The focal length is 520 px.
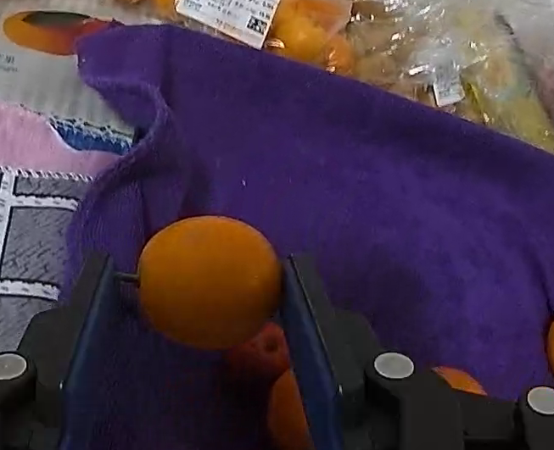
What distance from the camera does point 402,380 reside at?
3.12 inches

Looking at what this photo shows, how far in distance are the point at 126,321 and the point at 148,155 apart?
5.4 centimetres

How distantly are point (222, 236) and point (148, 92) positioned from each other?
0.077 meters

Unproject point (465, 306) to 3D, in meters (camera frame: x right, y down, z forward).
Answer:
(0.096, 0.044, 0.252)

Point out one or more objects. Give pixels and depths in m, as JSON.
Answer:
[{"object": "purple towel", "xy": [377, 174], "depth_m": 0.281}, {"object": "orange", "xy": [209, 280], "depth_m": 0.108}]

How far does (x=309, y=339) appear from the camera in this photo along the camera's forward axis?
9.2 cm

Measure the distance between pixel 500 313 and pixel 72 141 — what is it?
230 millimetres

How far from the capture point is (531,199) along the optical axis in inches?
13.04

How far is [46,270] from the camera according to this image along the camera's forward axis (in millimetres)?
165

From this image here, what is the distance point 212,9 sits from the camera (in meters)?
0.282

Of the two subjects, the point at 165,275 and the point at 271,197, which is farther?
the point at 271,197

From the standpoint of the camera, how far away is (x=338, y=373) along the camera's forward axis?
0.081 m

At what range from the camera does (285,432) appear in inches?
5.94

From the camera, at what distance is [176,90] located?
0.737 ft

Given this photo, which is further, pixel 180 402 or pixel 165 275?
pixel 180 402

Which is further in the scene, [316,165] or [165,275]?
[316,165]

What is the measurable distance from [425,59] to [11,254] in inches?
10.87

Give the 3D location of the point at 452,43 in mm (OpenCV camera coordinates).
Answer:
(124, -119, 330)
